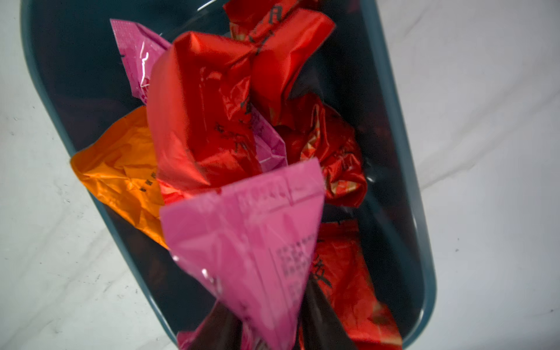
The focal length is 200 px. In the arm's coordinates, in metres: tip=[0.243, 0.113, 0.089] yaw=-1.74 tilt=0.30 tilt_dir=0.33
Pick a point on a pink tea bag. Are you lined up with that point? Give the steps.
Pink tea bag: at (141, 45)
Where the gripper would land: (288, 220)
Error right in the picture ≈ -0.078 m
Error up in the picture ≈ 0.110 m
Picture right, in the arm's axes = (cos(yaw), sin(yaw)) = (cos(-1.74), sin(-1.74)) = (-0.168, -0.986)
Picture up, in the arm's axes = (-sin(yaw), cos(yaw)) = (0.986, -0.168)
Move = error right × picture right + error up × picture up = -0.078 × (-0.168, -0.986) + 0.110 × (0.986, -0.168) = (0.122, 0.058) m
Target = tip + move = (0.243, 0.113) + (0.122, 0.058) = (0.365, 0.171) m
Length of the move = √(0.122² + 0.058²) = 0.135 m
Lined up (within 0.02 m)? 0.135 ≥ 0.02, so no
